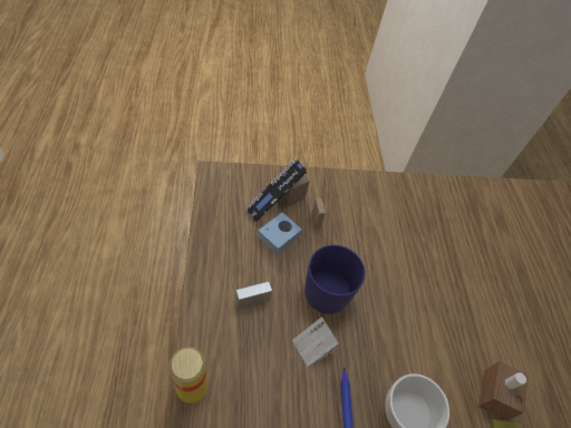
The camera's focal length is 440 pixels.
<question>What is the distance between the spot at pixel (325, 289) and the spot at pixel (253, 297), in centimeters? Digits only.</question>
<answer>15.4</answer>
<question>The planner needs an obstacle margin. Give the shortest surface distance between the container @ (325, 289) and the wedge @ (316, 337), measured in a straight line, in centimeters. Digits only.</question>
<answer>2.7</answer>
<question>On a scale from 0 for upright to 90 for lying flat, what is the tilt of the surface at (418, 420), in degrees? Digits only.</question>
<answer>90</answer>
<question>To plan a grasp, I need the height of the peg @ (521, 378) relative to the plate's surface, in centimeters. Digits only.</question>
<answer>3.5</answer>
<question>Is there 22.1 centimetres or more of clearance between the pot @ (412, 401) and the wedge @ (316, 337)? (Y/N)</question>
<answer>N</answer>
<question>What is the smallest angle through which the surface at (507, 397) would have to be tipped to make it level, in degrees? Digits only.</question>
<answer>1</answer>
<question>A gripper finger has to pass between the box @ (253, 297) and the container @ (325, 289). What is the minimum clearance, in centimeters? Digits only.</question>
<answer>6.8</answer>
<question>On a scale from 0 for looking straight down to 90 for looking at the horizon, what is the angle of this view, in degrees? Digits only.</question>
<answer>37</answer>
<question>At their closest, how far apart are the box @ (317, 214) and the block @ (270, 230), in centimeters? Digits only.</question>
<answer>3.9</answer>
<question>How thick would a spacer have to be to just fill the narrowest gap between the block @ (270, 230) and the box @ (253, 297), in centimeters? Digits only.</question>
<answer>9.0</answer>
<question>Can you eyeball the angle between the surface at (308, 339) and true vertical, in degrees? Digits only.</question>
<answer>49</answer>
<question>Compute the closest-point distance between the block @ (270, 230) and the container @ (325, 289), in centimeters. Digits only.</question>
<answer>8.2</answer>
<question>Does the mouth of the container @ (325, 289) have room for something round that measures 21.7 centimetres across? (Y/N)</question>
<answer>N</answer>
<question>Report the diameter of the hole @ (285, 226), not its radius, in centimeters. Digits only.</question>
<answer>3.0</answer>
